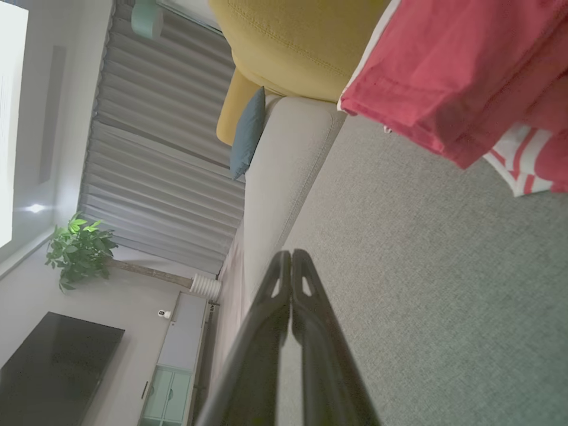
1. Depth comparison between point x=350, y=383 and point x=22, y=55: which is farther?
point x=22, y=55
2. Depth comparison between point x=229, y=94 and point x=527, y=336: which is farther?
point x=229, y=94
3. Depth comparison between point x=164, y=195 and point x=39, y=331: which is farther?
point x=164, y=195
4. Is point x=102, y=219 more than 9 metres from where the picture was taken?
no
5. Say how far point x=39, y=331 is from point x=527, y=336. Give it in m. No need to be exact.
about 3.5 metres
